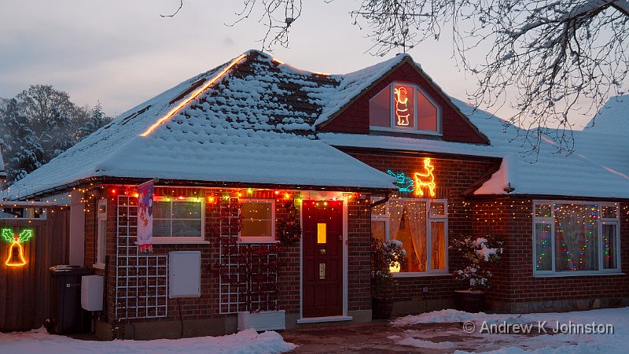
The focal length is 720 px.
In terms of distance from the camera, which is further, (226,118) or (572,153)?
(572,153)

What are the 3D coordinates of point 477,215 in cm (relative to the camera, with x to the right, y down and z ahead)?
(387, 90, 1702)

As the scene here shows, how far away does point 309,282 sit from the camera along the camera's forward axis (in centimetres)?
1421

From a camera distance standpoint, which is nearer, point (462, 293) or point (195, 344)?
point (195, 344)

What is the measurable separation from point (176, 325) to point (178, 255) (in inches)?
48.8

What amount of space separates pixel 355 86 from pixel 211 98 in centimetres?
353

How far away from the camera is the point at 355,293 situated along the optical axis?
47.8 ft

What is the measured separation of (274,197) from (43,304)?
4734 mm

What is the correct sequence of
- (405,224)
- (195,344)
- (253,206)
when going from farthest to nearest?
(405,224), (253,206), (195,344)

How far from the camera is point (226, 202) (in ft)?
43.8

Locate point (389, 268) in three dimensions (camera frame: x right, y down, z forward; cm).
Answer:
(162, 198, 1552)

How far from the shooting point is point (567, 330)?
13.6 metres

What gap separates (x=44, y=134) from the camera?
1940 inches

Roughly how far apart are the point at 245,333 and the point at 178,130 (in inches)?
161

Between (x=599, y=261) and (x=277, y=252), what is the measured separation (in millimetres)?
8676

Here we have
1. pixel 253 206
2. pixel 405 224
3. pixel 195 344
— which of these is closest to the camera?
pixel 195 344

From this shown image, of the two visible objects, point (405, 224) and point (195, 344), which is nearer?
point (195, 344)

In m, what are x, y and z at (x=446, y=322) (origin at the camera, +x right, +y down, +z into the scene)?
(2.71, 2.99, 14.79)

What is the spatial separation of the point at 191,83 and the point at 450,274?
7.92 meters

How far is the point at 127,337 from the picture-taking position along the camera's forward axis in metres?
12.3

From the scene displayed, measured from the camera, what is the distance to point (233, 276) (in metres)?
13.3

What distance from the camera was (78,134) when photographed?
169 ft

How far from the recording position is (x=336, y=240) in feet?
47.9
